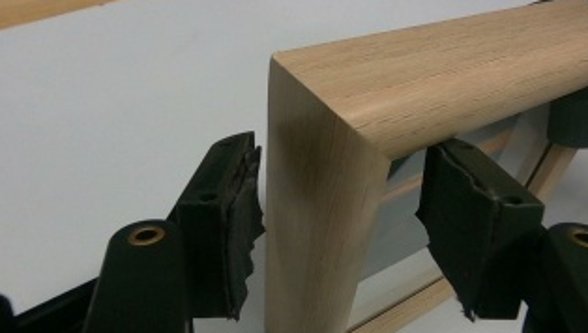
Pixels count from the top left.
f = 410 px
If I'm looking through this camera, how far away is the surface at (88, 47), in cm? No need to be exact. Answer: 27 cm
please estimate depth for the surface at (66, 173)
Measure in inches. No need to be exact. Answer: 8 in
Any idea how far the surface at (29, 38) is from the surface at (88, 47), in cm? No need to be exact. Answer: 4 cm
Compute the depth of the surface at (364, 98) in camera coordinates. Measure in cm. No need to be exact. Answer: 8 cm
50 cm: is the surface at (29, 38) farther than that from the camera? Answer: no
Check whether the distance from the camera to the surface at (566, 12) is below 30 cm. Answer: yes
